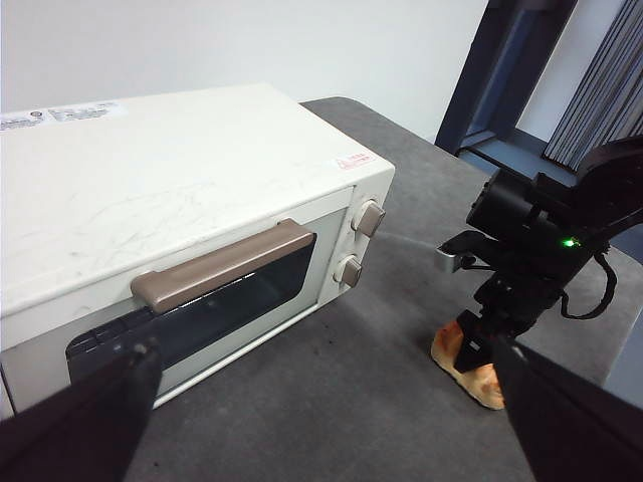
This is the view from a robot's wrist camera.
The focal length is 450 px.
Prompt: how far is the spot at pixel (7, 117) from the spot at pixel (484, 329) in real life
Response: 18.8 inches

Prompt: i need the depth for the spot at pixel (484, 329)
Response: 19.1 inches

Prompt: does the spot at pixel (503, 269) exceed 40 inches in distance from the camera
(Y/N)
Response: N

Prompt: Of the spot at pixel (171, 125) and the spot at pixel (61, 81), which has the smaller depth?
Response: The spot at pixel (171, 125)

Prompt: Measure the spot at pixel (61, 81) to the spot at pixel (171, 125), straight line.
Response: 13.9 inches

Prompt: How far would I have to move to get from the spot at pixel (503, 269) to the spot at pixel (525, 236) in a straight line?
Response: 1.8 inches

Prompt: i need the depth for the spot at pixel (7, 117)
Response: 14.1 inches

